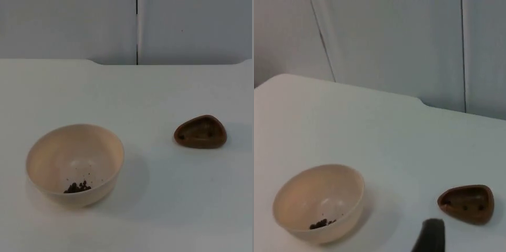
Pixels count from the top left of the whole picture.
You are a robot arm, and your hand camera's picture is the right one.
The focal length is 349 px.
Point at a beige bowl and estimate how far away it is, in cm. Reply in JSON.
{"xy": [306, 190], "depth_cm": 62.0}
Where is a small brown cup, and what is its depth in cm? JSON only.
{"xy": [467, 204], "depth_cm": 59.2}
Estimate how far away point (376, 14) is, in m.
0.804
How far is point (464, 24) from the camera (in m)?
0.724
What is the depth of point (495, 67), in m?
0.756
